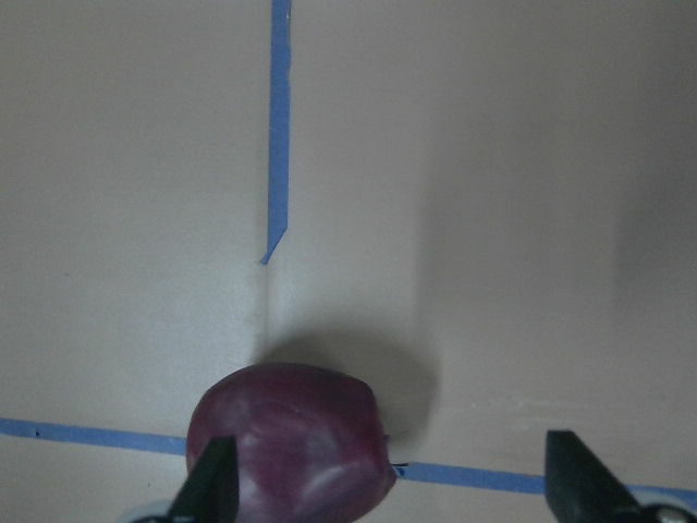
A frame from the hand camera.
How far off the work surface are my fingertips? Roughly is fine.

Roughly 9cm

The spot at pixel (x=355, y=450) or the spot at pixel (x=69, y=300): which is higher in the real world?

The spot at pixel (x=355, y=450)

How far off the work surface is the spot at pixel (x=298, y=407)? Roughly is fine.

Roughly 5cm

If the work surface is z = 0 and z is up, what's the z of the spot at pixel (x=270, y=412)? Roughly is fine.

Roughly 5cm

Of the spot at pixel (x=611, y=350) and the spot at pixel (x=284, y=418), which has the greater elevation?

The spot at pixel (x=284, y=418)

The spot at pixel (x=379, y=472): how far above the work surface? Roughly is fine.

Roughly 5cm

